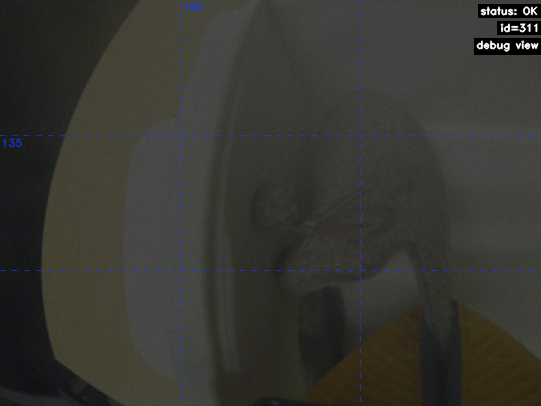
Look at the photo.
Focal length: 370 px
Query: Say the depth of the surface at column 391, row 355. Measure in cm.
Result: 10.8cm
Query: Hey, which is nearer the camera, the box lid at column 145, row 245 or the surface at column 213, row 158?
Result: The surface at column 213, row 158
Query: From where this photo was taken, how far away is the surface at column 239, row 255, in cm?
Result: 13.4cm
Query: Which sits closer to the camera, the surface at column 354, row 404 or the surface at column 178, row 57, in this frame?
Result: The surface at column 354, row 404
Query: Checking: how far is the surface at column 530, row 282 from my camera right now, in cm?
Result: 20.4cm
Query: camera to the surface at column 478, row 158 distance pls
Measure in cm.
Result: 22.7cm
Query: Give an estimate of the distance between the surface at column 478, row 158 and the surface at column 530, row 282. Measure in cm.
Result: 11.2cm
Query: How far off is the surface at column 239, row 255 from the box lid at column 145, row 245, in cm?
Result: 23.0cm
